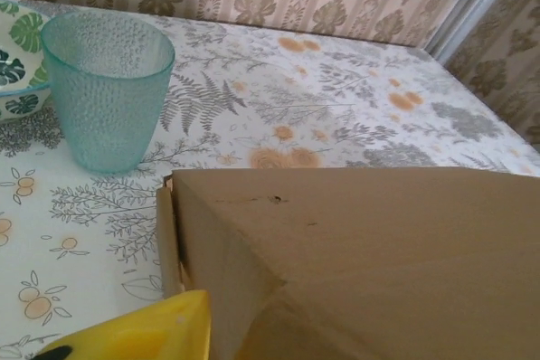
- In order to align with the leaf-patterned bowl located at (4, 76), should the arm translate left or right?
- left
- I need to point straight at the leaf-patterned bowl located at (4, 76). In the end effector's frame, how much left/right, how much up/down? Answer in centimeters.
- left by 20.8 centimeters, up by 2.1 centimeters
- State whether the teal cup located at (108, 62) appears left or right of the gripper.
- left
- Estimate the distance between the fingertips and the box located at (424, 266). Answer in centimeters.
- 4.4 centimeters
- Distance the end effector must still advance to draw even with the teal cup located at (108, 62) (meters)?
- 0.202 meters
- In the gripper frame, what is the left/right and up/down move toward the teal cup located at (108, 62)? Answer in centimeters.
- left by 11.0 centimeters, up by 3.4 centimeters
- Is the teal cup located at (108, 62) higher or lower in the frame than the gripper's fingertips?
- higher
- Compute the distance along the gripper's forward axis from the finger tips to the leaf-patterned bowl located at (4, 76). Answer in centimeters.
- 22.3 centimeters
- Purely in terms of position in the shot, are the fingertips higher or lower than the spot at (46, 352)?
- higher
